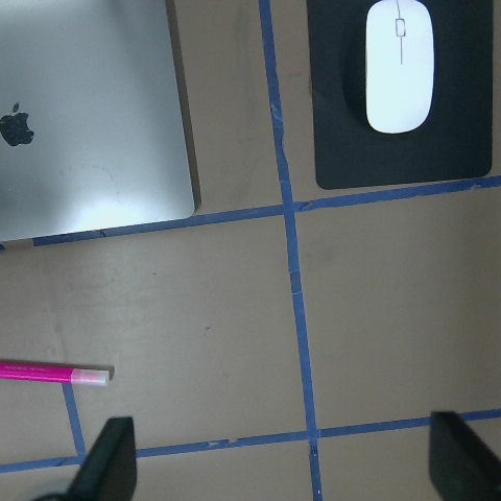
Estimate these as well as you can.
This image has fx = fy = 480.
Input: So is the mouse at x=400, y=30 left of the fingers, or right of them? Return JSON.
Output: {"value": "right"}
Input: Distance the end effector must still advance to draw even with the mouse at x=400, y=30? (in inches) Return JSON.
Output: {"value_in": 10.8}
